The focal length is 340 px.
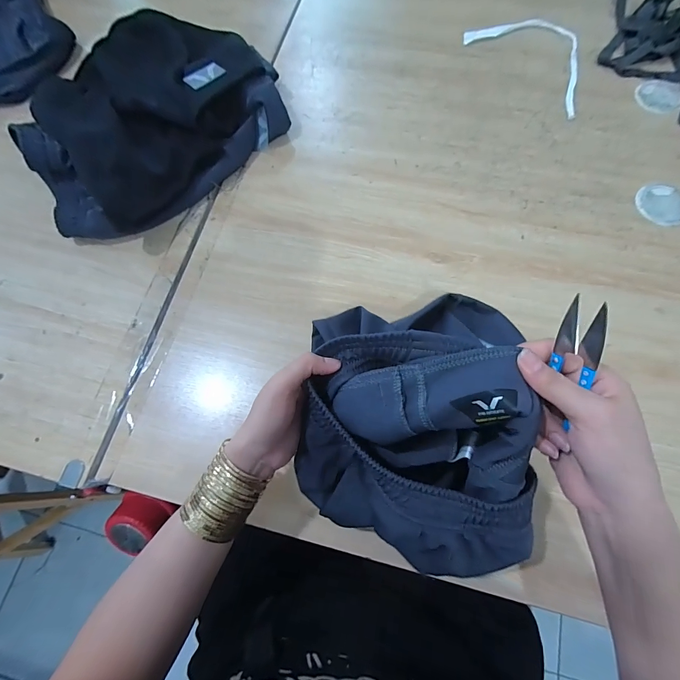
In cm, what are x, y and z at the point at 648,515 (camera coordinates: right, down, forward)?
(18.0, 10.3, 19.5)

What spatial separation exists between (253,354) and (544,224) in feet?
1.36

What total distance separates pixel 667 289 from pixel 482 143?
1.002 feet

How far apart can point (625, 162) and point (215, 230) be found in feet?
1.89

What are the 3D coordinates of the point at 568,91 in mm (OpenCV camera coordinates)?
(345, -373, 519)

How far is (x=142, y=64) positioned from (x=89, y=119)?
11.3cm

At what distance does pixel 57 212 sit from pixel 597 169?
0.73 meters

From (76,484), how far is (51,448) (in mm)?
60

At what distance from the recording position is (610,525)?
0.685 ft

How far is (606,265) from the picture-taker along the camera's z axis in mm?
428

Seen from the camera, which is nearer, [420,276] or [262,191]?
[420,276]

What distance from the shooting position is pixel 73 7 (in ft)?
2.11

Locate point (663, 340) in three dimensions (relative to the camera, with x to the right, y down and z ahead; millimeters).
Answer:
(377, 1, 392)

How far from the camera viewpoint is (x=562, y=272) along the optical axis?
0.43 metres

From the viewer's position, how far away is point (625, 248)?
43.4cm

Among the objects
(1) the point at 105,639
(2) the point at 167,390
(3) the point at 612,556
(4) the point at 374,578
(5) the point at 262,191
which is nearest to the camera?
(3) the point at 612,556

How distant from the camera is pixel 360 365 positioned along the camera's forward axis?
0.29 m

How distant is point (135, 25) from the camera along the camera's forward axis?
549 mm

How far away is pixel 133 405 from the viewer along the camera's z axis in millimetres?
404

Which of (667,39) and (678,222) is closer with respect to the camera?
(678,222)

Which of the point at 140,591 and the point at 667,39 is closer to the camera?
the point at 140,591

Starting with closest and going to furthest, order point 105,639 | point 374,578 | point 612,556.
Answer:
point 612,556
point 105,639
point 374,578

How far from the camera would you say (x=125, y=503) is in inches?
20.46
